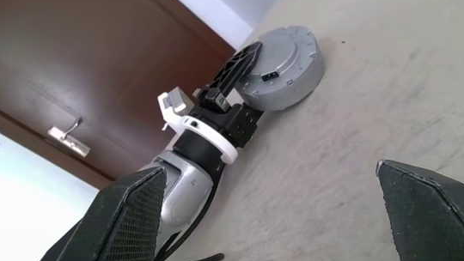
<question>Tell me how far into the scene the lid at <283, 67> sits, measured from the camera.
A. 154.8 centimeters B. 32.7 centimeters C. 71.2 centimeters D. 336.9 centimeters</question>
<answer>B</answer>
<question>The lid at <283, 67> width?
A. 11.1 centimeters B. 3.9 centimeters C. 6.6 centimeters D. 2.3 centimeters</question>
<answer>C</answer>
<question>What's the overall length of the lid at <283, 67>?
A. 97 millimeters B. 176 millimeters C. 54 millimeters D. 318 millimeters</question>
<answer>A</answer>
